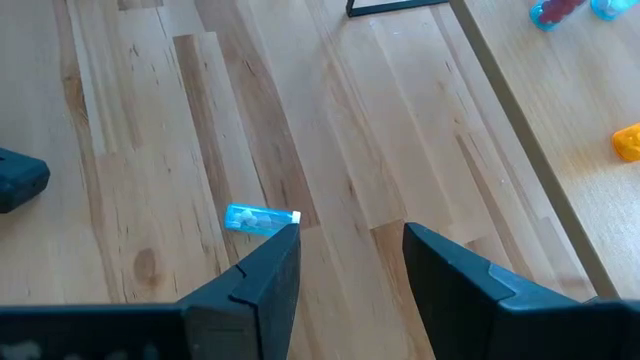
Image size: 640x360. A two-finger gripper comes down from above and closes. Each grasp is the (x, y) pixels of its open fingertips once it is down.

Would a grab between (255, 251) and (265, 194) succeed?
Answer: Yes

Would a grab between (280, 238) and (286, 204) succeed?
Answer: Yes

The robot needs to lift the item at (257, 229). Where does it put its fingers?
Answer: [[258, 247], [265, 197]]

